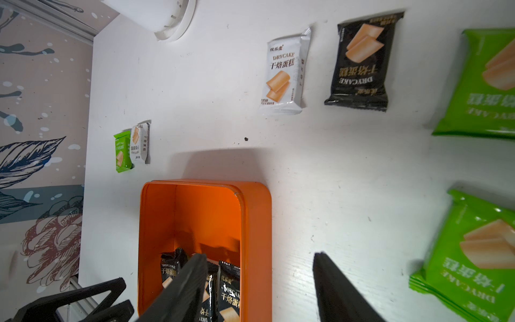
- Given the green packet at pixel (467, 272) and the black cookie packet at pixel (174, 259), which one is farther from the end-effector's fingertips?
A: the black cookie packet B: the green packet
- A: the black cookie packet
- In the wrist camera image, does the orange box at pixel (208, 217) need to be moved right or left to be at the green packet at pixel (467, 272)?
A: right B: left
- A: right
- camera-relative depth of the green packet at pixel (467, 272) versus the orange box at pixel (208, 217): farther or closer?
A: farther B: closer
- B: closer
